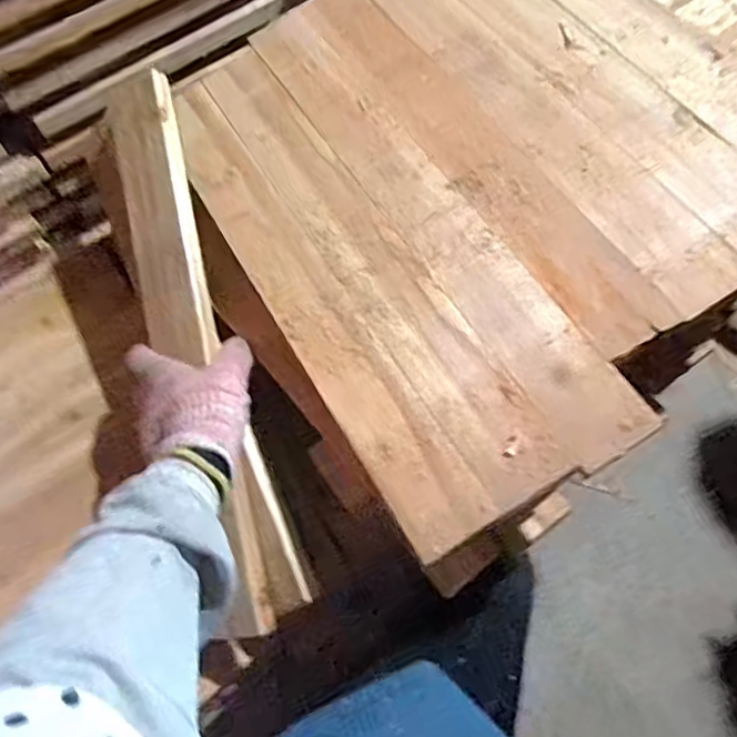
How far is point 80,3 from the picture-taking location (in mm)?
606

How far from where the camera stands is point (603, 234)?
500 millimetres

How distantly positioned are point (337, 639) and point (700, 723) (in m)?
0.736

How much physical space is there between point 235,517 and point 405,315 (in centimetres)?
21.2

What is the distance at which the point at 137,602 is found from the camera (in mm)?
367

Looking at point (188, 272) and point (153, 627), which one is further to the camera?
point (188, 272)

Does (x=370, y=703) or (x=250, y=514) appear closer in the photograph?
(x=370, y=703)

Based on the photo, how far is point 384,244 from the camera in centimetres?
54.0

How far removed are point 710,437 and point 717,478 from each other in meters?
0.082

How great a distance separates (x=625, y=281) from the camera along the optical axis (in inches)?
18.98

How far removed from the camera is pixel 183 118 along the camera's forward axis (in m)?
0.637

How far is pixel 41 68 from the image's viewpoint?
23.98 inches

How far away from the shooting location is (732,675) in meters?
1.095

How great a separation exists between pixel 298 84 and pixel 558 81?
237 mm

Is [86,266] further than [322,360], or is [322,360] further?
[86,266]

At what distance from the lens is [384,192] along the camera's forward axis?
56.0 cm

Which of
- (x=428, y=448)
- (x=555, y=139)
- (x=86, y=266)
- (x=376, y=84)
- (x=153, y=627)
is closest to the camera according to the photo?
(x=153, y=627)

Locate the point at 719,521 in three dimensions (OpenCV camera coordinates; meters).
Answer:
(0.637, 0.277, 1.213)

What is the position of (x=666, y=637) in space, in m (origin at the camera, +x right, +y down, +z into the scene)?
(0.499, 0.450, 1.120)

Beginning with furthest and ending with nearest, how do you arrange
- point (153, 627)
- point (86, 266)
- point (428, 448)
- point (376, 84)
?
1. point (86, 266)
2. point (376, 84)
3. point (428, 448)
4. point (153, 627)

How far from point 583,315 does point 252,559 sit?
0.320 metres

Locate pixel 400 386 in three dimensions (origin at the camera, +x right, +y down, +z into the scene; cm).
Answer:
(2.3, 1.3, 48.9)

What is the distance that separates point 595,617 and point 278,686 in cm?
68.6
